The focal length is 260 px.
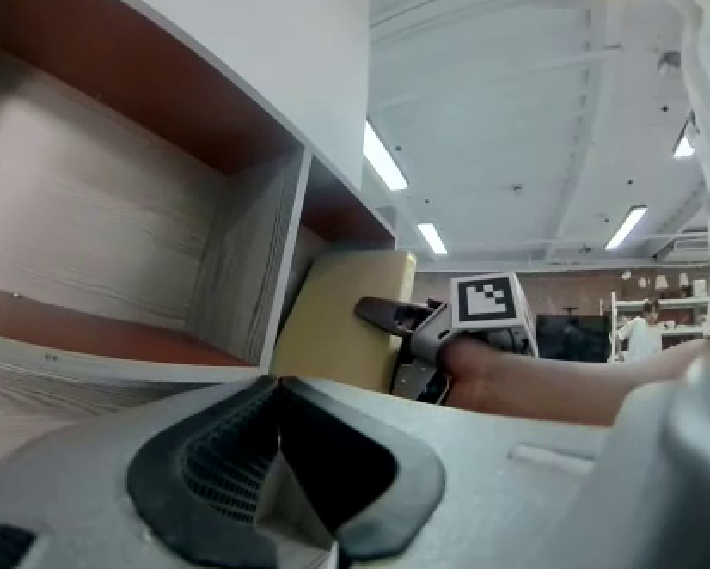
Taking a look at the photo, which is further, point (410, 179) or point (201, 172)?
point (410, 179)

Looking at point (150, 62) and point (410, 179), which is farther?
point (410, 179)

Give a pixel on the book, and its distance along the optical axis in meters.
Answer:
(344,320), 0.358 meters

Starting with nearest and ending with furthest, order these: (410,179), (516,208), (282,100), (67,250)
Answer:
1. (67,250)
2. (282,100)
3. (410,179)
4. (516,208)

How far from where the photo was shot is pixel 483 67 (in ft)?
4.806

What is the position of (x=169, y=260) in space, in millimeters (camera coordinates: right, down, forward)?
(-198, -22, 231)

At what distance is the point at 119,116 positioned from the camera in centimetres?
15.4

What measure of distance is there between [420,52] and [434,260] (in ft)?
12.898

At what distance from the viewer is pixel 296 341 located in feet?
1.205

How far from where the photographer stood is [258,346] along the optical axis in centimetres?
19.5

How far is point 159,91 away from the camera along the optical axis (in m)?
0.141

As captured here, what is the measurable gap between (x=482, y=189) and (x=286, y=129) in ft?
10.957

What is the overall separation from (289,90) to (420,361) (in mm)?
479

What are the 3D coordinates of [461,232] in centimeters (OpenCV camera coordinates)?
(173.0, -78.8, 419.6)

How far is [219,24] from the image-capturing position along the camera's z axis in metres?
0.240

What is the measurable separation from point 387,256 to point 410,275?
0.139 ft

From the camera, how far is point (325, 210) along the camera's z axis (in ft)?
1.218

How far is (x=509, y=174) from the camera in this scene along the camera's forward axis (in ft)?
8.608
